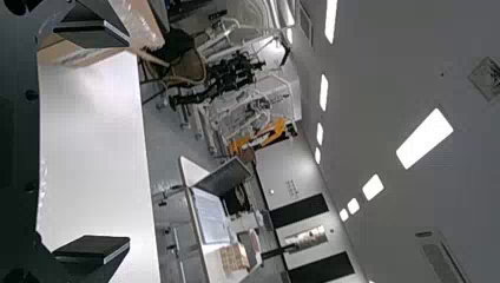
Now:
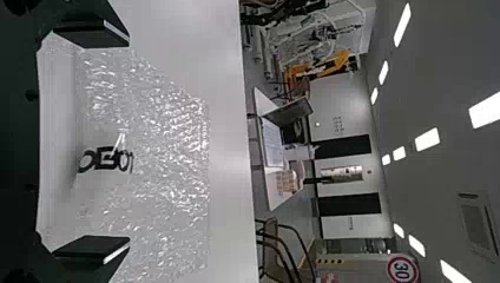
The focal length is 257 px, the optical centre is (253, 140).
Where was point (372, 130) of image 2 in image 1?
[323, 188]
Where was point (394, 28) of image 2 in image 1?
[318, 96]
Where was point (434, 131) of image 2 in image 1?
[376, 177]
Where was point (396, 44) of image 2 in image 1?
[323, 108]
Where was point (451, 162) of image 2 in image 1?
[398, 204]
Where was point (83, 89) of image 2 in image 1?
out of view
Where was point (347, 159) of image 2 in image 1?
[308, 222]
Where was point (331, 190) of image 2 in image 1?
[299, 258]
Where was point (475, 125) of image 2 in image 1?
[406, 166]
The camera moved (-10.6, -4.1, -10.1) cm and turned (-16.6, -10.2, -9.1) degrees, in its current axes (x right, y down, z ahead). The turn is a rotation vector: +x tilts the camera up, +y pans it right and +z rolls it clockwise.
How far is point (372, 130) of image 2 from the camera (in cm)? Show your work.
Match in image 1: (323, 188)
Lens distortion: small
Without the rotation = (323, 188) rotated by (16.6, 10.2, 9.1) degrees = (370, 128)
Shift in x = 370 - 372 = -2 px, too small to triangulate
Estimated depth ≈ 882.1 cm
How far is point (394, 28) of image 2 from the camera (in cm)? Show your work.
Match in image 1: (318, 96)
Lens distortion: small
Without the rotation = (318, 96) rotated by (16.6, 10.2, 9.1) degrees = (393, 24)
Shift in y = 24 - 28 = -4 px, too small to triangulate
Estimated depth ≈ 567.8 cm
